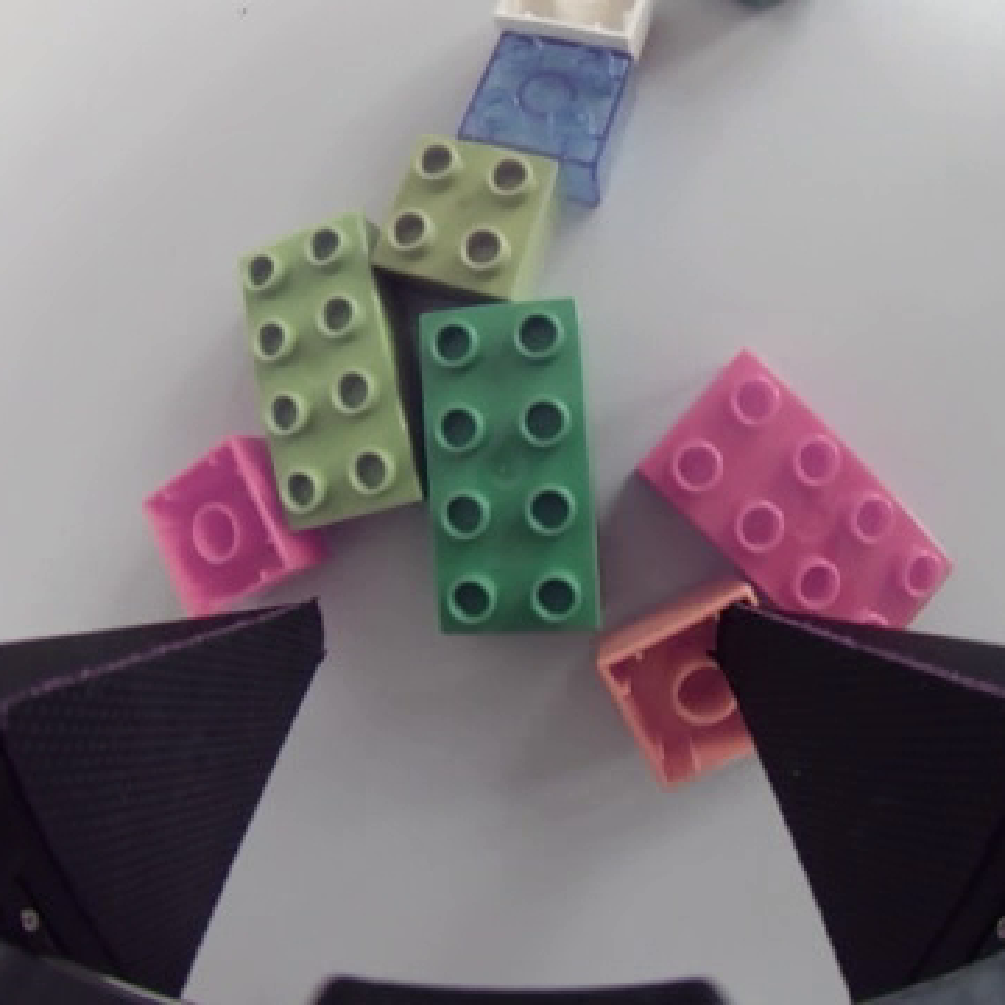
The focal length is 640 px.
<question>Moving the long dark green brick @ [506, 459] toward the long light green brick @ [328, 369]: is that a move to the left or to the right in this view?</question>
<answer>Left</answer>
<question>Does the long dark green brick @ [506, 459] measure less than 60 mm in width?</question>
<answer>Yes</answer>
<question>The small light green brick @ [470, 216] is the target. Which way does the small orange brick @ [671, 674] have to move in the image to reach it, right or left?</question>
<answer>Left</answer>
